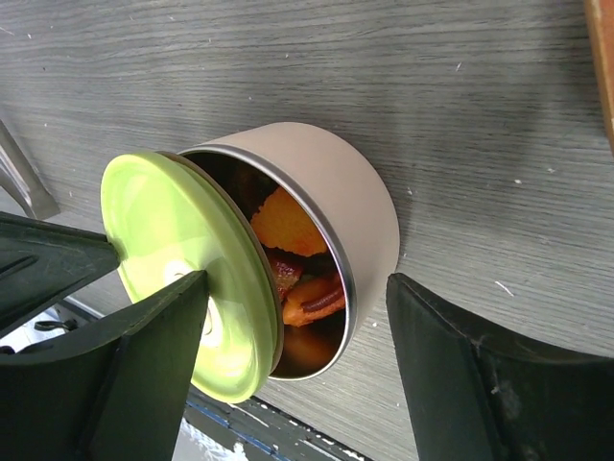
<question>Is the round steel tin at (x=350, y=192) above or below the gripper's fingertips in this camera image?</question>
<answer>The round steel tin at (x=350, y=192) appears above the gripper's fingertips in the camera image.</answer>
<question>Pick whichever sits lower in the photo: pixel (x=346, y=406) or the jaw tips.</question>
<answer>Pixel (x=346, y=406) is lower in the photo.</answer>
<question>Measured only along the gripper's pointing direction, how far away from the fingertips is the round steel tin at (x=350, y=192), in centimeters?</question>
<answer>2.7 centimeters along the approach axis.</answer>
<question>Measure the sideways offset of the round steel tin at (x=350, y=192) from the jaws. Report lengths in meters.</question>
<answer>I'd say 0.021 meters right.</answer>
